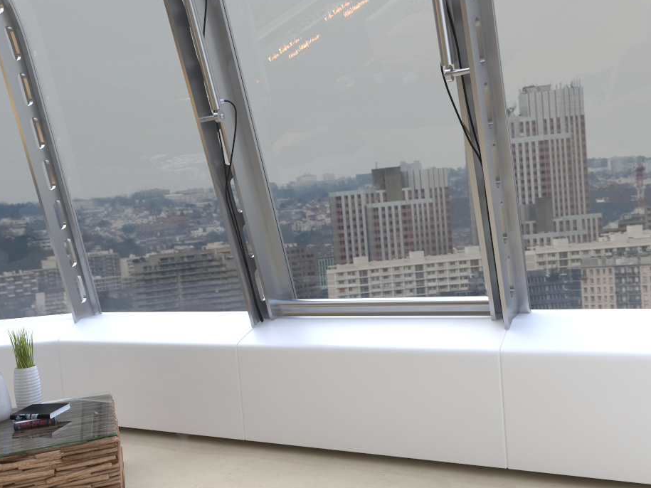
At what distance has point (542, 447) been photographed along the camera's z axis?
2.96 m

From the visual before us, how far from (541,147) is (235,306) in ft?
7.42

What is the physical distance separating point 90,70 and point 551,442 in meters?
3.53

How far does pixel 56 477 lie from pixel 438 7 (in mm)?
2694

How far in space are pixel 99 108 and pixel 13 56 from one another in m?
0.74

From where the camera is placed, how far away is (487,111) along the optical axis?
3.09 meters

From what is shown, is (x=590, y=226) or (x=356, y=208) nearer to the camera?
(x=590, y=226)

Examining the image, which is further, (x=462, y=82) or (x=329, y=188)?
(x=329, y=188)

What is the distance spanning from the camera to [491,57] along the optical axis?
304 centimetres

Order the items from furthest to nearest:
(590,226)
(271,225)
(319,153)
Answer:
(271,225)
(319,153)
(590,226)

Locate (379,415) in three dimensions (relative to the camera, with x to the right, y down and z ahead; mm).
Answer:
(287, 908, 3334)

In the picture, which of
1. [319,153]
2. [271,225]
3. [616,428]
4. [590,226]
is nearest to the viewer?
[616,428]

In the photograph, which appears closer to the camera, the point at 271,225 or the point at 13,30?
the point at 271,225

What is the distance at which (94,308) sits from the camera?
4.93 metres

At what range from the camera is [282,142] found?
3.73 metres

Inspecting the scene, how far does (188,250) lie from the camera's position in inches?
171

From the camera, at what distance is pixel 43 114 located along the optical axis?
4.43 metres

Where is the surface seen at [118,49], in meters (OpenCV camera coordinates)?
(-1.30, -1.23, 3.99)

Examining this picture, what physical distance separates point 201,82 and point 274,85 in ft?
1.34

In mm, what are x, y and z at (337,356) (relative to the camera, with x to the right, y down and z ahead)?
(66, 610, 3424)

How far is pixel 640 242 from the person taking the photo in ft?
10.1

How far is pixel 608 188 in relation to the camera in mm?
3062

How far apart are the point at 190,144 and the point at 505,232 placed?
2.02 metres
